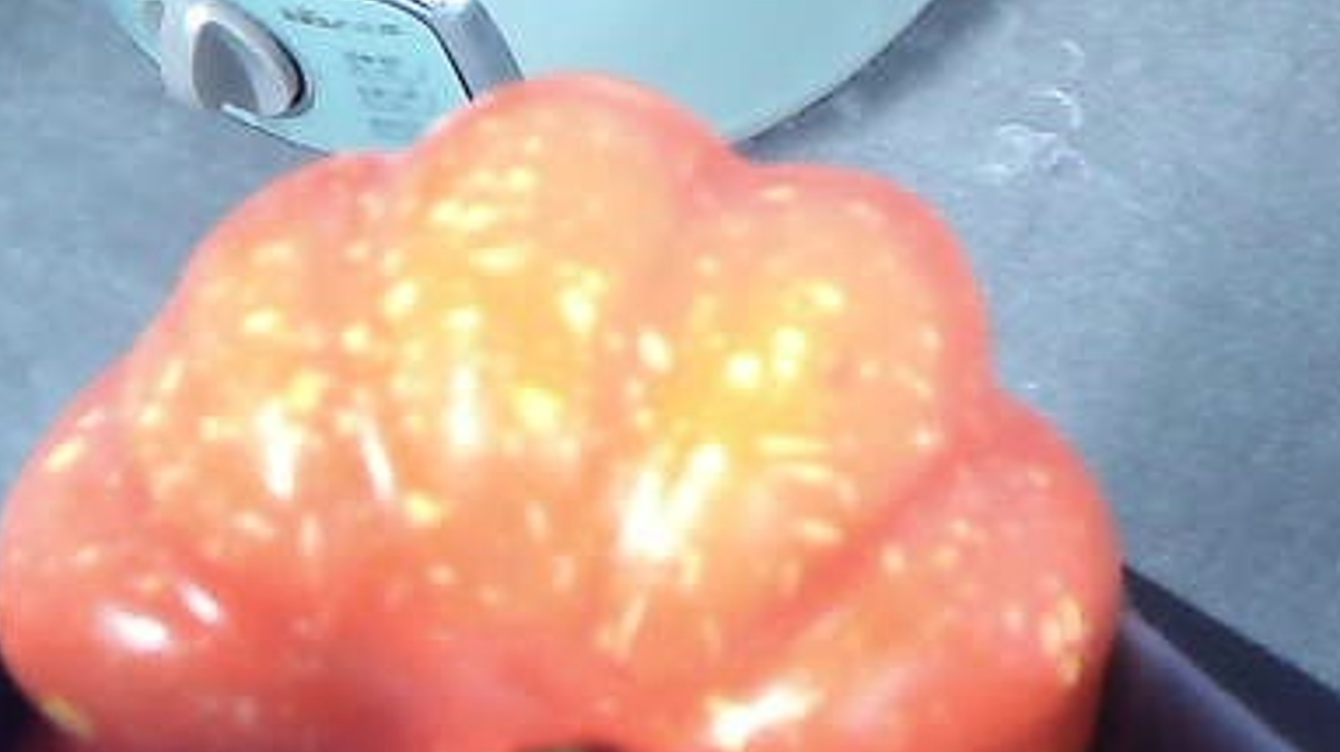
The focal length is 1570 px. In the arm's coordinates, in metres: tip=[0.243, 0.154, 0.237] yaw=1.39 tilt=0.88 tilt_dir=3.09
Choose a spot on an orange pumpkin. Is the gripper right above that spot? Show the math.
Orange pumpkin: pixel (561, 452)
Spot straight below the gripper: (551, 575)
Offset right in the image ≈ 0.007 m
Offset up in the image ≈ -0.008 m (as if seen from straight overhead; perspective puts the point's pixel above the landing spot)
Image right, in the arm's axes = (cos(yaw), sin(yaw)) = (cos(1.39), sin(1.39)) = (0.180, 0.984)
Image up, in the arm's axes = (-sin(yaw), cos(yaw)) = (-0.984, 0.180)
Move = offset right × image right + offset up × image up = 0.007 × (0.180, 0.984) + (-0.008) × (-0.984, 0.180) = (0.009, 0.005) m
Goal = tip + move = (0.243, 0.154) + (0.009, 0.005) = (0.252, 0.159) m
Length of the move = √(0.009² + 0.005²) = 0.010 m
Lined up (within 0.02 m)? 0.010 < 0.02, so yes
